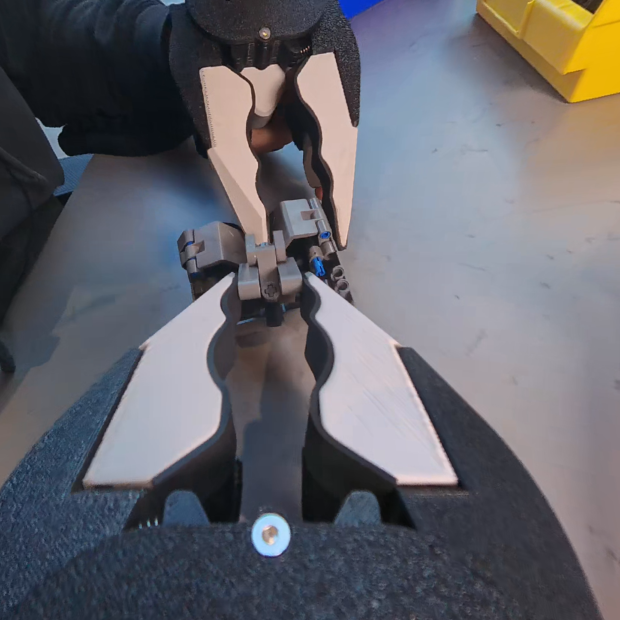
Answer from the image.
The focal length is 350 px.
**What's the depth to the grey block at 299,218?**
0.177 m

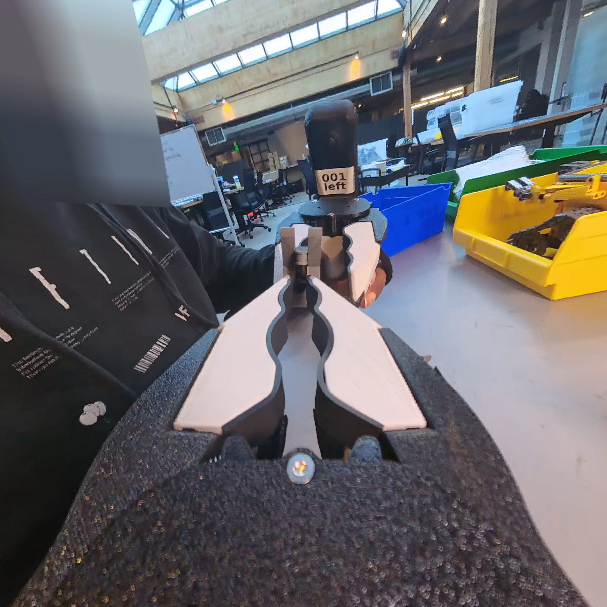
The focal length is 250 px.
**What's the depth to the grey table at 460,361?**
0.258 m

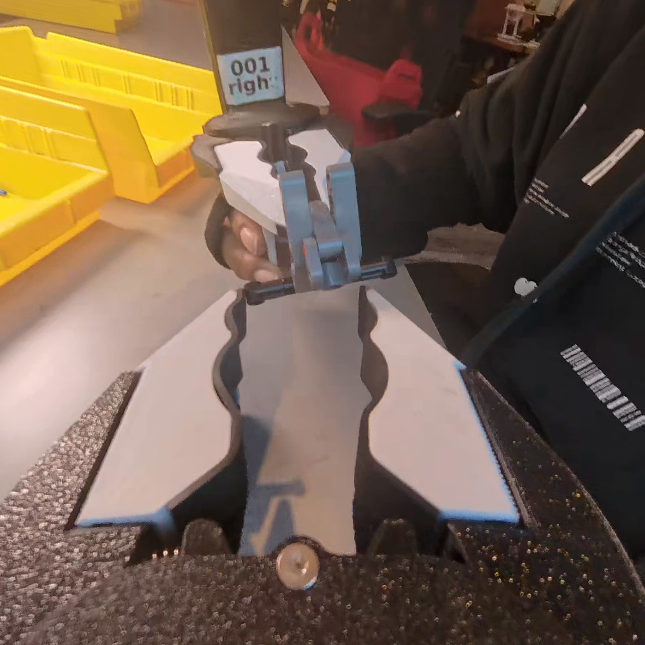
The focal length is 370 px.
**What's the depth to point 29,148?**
0.351 m

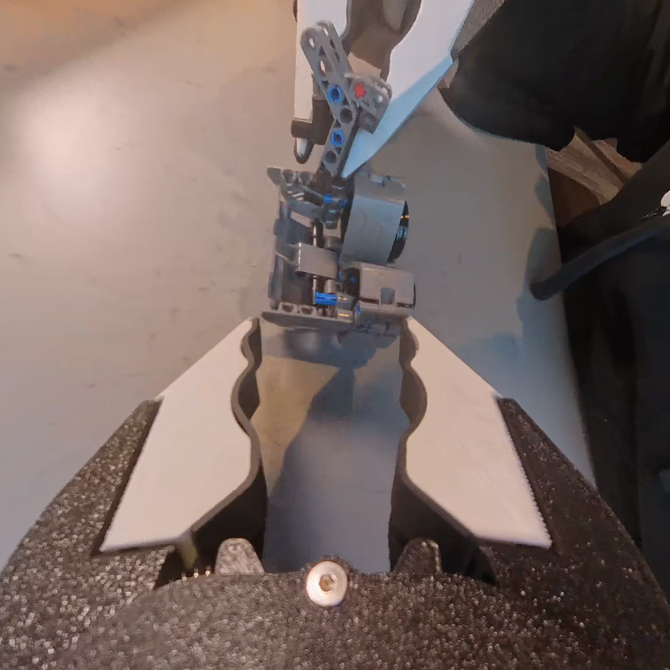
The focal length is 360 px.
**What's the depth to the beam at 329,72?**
0.134 m

